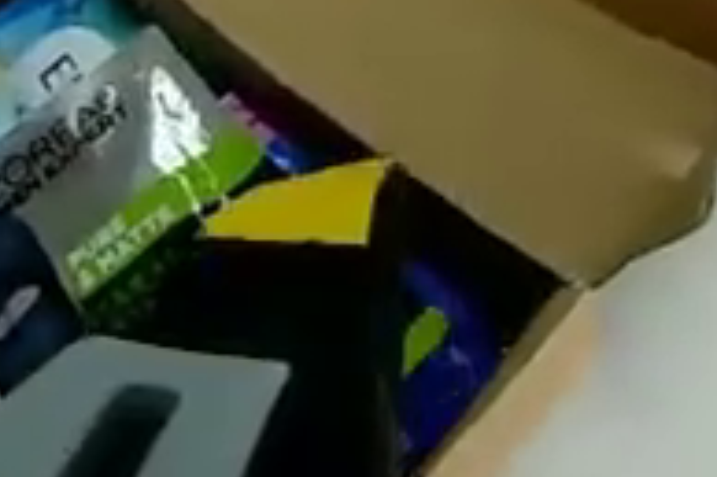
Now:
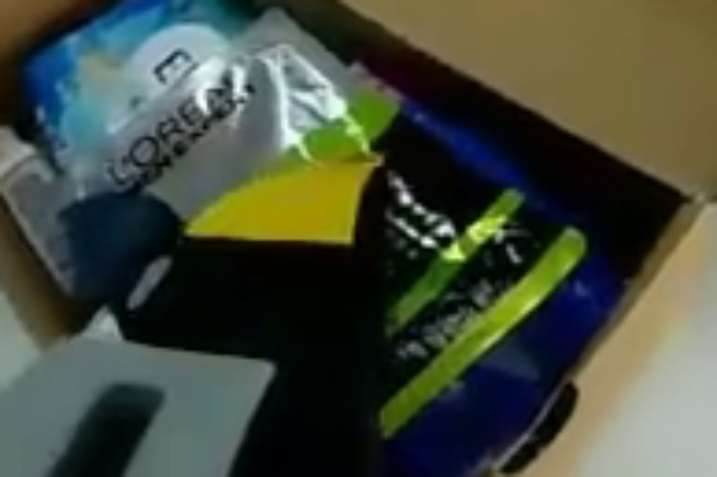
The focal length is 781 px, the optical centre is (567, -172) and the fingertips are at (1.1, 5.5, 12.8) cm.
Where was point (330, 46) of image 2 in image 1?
[203, 72]
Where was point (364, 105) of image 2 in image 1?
[230, 141]
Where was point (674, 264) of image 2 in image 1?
[555, 341]
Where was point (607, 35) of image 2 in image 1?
[511, 69]
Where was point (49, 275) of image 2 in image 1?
out of view
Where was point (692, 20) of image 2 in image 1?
[606, 56]
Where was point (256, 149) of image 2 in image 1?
[124, 178]
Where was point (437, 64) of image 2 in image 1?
[305, 105]
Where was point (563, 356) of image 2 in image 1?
[432, 434]
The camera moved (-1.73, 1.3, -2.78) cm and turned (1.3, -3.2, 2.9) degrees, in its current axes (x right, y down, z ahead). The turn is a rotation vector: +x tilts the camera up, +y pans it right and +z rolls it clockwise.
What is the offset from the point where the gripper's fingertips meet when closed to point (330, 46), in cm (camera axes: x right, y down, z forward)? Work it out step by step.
In image 1: (203, 72)
Lens distortion: too large to triangulate
Estimated depth ≈ 27.3 cm
Right of the camera ≈ -8.8 cm
Down from the camera ≈ 8.1 cm
Offset = (right, down, depth) - fingertips = (-8.8, 8.1, 27.3) - (1.1, 5.5, 12.8) = (-9.9, 2.6, 14.5) cm
Between the fingers? no
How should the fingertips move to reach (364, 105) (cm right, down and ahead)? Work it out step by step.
In image 1: (230, 141)
Lens distortion: too large to triangulate
Estimated depth ≈ 23.0 cm
Right of the camera ≈ -6.4 cm
Down from the camera ≈ 8.7 cm
Offset = (right, down, depth) - fingertips = (-6.4, 8.7, 23.0) - (1.1, 5.5, 12.8) = (-7.5, 3.2, 10.2) cm
Between the fingers? no
